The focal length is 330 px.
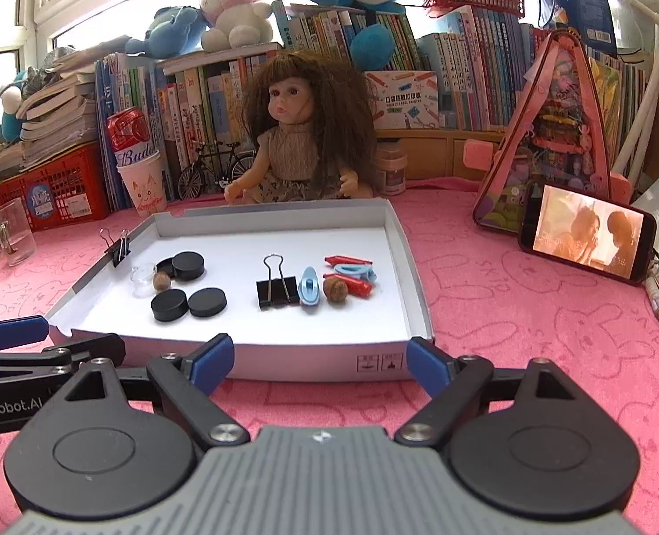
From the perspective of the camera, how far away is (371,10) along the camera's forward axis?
42.7cm

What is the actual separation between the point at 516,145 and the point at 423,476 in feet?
1.182

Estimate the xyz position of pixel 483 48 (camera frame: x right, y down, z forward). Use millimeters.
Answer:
(270, -378, 428)

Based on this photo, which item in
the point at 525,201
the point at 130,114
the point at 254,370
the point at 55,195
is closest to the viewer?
the point at 254,370

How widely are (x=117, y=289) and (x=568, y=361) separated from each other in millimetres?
410

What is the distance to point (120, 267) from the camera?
313mm

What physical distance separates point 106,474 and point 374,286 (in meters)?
0.256

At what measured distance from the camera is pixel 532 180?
31.6cm

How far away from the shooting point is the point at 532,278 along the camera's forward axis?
27.3 cm

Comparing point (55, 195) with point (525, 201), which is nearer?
point (525, 201)

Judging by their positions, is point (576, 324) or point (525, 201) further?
point (525, 201)

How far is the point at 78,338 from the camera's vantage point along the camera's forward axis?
0.191 meters

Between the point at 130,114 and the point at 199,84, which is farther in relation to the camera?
the point at 199,84

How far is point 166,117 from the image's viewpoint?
0.487 meters

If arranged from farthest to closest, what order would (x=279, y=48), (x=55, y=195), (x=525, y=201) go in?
(x=55, y=195) → (x=279, y=48) → (x=525, y=201)

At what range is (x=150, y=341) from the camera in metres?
0.185

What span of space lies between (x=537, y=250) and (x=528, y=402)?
30.9 centimetres

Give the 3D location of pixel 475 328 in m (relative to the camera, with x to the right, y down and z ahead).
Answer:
(0.111, 0.046, 0.228)

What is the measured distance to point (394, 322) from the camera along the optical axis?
0.241m

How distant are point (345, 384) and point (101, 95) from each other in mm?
608

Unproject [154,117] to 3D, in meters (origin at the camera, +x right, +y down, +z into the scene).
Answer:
(-0.312, -0.267, 0.481)

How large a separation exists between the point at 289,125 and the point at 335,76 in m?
0.094

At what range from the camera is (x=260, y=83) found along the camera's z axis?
1.278 ft
